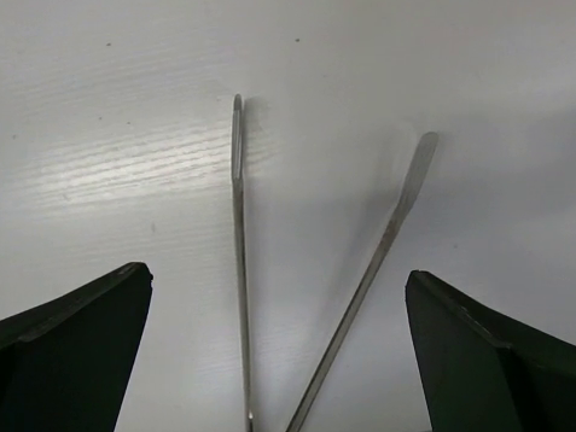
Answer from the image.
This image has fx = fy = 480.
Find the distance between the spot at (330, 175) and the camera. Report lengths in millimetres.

322 mm

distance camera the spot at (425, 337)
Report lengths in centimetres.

12.8 cm

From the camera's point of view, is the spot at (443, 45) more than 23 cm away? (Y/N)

Y

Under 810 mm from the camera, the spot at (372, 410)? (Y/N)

Y

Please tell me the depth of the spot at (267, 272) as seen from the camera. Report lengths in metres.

0.331 m

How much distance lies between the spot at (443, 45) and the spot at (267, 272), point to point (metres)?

0.192 m

